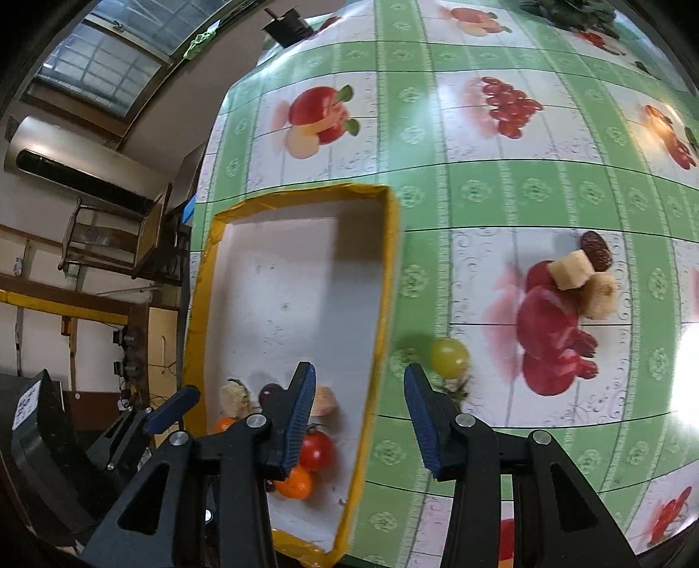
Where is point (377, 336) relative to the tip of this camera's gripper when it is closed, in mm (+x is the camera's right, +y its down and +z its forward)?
(10, -17, 15)

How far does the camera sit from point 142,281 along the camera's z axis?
4.910ft

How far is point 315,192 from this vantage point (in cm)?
17.3

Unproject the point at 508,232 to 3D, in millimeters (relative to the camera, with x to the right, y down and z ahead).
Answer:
(105, -47, 161)

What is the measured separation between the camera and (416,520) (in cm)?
15.2

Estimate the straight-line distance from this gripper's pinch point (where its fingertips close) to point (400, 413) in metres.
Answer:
0.069

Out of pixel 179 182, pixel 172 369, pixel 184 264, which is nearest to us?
pixel 179 182

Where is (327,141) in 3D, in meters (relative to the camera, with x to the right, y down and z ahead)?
(-0.028, -0.153, 0.226)

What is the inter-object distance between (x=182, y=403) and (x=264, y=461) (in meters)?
0.163

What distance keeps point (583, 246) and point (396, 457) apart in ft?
0.639

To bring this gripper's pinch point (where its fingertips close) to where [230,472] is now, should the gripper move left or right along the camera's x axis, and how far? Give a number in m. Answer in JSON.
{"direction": "left", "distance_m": 0.033}

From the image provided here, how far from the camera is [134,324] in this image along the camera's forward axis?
1.331 metres

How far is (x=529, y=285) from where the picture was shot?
150mm

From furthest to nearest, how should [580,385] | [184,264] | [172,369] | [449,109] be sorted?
1. [184,264]
2. [172,369]
3. [449,109]
4. [580,385]

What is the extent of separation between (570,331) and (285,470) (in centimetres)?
17.6

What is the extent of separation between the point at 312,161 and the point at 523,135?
0.637ft

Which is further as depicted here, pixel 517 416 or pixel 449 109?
pixel 449 109

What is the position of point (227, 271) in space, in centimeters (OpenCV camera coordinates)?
(-13.4, -3.0, 25.5)

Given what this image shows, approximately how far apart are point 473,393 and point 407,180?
0.548ft

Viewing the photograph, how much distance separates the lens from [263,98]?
24.2cm

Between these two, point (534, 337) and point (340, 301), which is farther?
point (340, 301)

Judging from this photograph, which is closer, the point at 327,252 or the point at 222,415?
the point at 327,252

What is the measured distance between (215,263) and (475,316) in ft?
0.788

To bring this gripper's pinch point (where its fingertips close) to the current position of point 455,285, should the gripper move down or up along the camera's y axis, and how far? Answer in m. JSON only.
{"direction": "up", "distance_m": 0.046}

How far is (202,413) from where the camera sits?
0.235 metres

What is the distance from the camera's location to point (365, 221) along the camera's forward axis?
19.9cm

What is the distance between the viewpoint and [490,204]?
0.552 ft
